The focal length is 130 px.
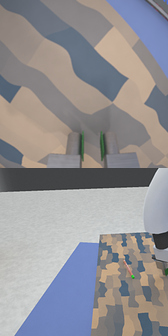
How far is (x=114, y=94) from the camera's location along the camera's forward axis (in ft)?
0.39

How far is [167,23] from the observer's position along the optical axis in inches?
4.28

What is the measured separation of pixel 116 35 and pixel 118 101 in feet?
0.20

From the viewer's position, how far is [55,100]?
0.11 meters

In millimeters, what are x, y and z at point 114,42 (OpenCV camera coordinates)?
(26, -35, 106)

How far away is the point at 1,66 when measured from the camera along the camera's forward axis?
0.326ft

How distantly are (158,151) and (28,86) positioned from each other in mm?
183

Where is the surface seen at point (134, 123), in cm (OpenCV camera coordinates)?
(5.4, 4.2, 13.0)

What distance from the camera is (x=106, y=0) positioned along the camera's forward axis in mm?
98

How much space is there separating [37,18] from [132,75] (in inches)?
3.74

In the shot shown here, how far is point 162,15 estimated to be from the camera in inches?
4.16

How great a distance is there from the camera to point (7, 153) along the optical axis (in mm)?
122

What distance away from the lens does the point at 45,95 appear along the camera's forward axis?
11.1 cm

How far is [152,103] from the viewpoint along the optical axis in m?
0.13

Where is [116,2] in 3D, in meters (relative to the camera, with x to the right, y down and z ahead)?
(0.028, -0.071, 0.099)

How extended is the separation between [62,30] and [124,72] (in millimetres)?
63
